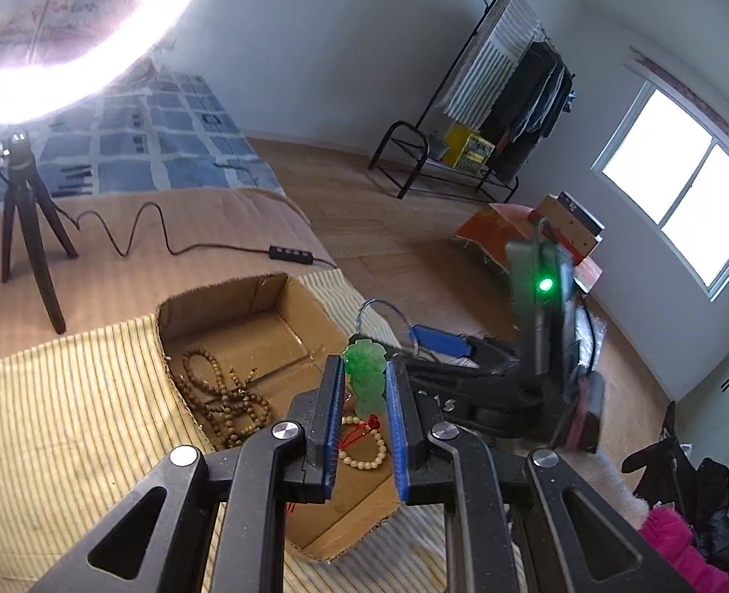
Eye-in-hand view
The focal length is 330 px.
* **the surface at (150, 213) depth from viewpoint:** 41.9 centimetres
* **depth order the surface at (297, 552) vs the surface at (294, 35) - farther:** the surface at (294, 35)
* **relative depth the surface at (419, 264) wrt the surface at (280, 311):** 99.5 centimetres
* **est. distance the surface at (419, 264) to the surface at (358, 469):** 115.5 centimetres
